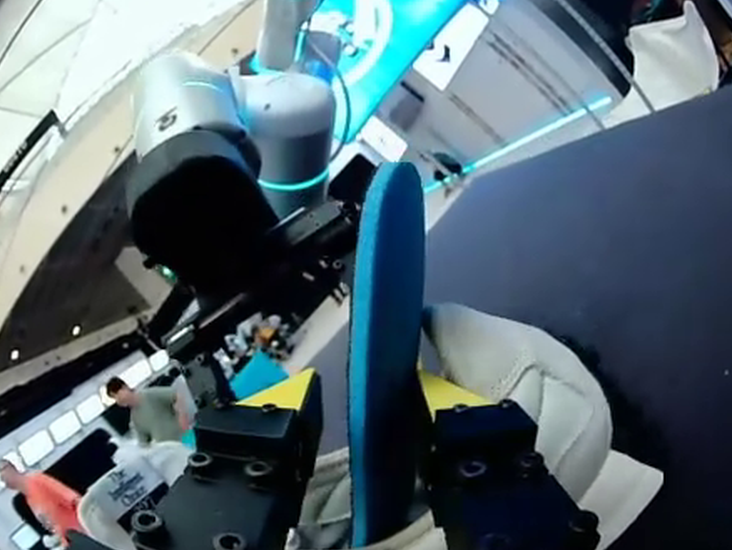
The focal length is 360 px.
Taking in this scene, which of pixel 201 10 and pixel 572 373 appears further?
pixel 201 10

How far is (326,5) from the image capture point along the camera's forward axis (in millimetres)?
1172

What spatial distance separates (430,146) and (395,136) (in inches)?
24.27

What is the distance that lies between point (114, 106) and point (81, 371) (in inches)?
198.28

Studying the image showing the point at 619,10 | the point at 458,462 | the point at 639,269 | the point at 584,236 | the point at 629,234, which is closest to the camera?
the point at 458,462

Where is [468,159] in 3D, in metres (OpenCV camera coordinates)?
(1.524, -1.676, 4.867)

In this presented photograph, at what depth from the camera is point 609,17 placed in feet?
3.52

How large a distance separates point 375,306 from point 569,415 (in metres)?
0.08

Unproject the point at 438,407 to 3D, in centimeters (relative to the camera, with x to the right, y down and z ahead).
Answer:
(1.9, 3.4, 8.6)

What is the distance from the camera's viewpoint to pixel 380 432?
0.09 metres

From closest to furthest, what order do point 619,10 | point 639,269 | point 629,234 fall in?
point 639,269, point 629,234, point 619,10

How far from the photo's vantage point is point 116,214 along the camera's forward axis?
5.60 meters

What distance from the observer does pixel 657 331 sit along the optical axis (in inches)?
5.81

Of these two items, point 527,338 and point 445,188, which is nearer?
point 527,338

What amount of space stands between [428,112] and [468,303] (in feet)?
16.13

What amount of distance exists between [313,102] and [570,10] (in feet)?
1.14

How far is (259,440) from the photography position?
73 mm

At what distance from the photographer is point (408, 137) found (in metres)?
5.23

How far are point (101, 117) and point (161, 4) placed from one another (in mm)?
2386

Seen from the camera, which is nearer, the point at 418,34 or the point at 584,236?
the point at 584,236

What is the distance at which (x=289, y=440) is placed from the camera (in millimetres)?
77

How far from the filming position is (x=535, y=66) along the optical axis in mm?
2785

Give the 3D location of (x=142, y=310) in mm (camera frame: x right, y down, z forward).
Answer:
(-4695, 858, 6408)
